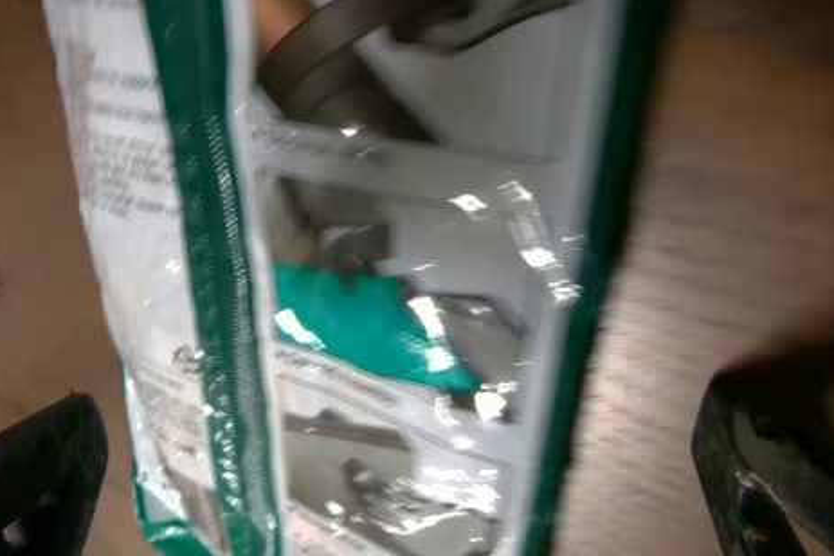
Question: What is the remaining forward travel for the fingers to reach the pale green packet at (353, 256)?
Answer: 22 millimeters

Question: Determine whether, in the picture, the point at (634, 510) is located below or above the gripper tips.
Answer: Below

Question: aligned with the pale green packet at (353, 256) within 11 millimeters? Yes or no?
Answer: No

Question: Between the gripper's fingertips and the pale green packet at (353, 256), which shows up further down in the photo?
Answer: The gripper's fingertips

